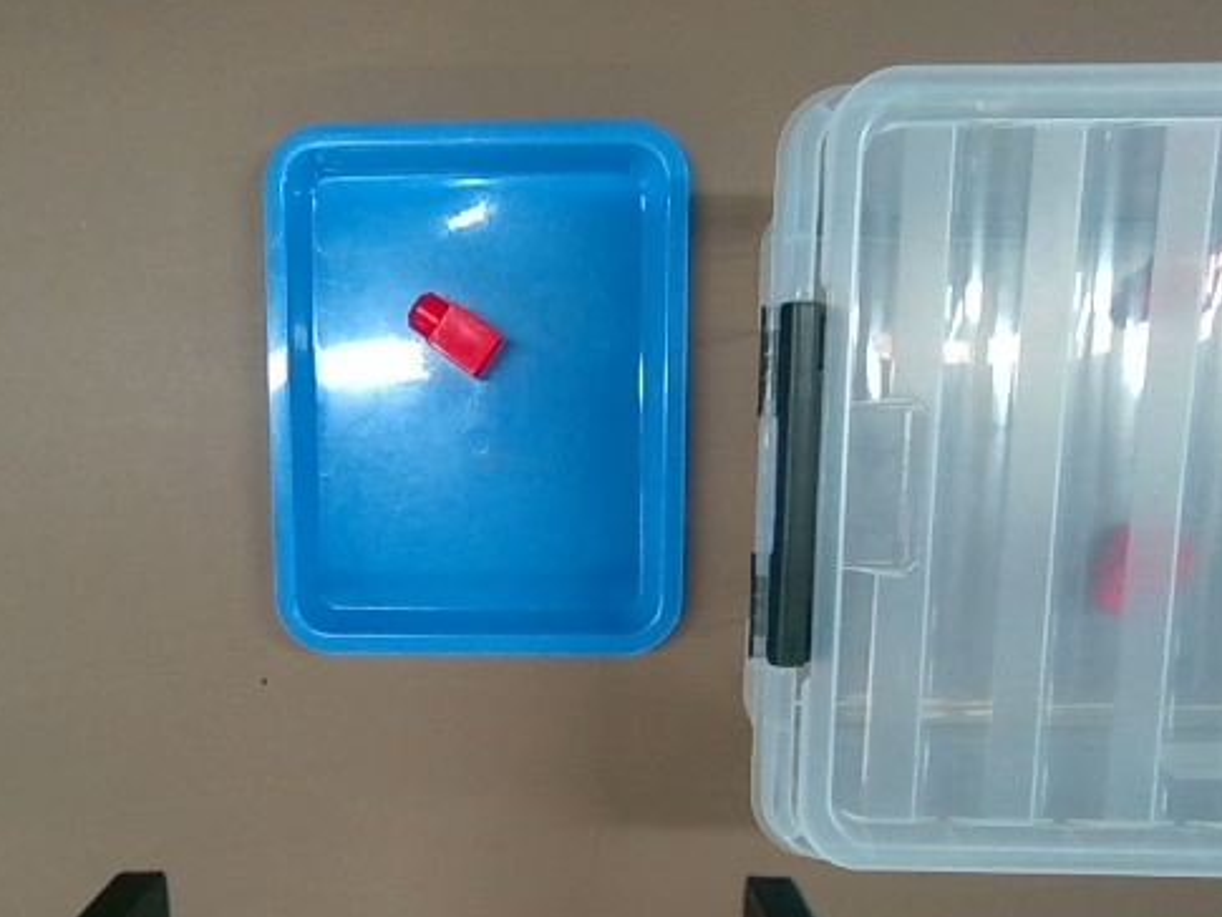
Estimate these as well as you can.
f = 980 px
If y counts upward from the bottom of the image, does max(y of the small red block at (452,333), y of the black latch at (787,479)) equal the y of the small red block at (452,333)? yes
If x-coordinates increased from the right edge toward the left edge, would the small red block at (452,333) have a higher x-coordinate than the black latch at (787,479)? yes
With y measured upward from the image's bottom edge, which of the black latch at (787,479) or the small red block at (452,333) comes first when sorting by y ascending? the black latch
